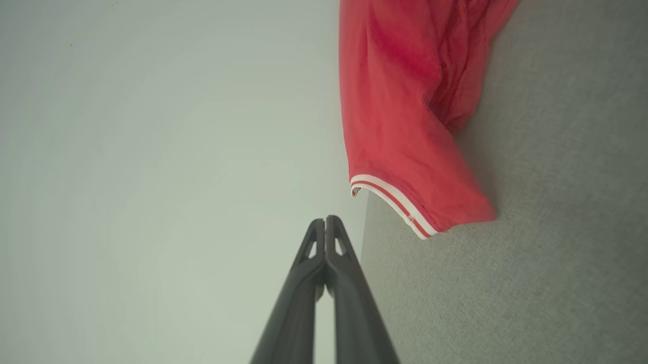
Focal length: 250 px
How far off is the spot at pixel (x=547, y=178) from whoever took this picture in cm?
13.0 centimeters
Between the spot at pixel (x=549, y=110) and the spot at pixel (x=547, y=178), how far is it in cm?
3.6 centimeters
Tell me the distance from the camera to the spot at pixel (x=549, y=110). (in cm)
12.9 centimeters
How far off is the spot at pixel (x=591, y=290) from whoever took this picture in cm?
11.1 centimeters
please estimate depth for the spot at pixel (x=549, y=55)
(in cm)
12.7 centimeters
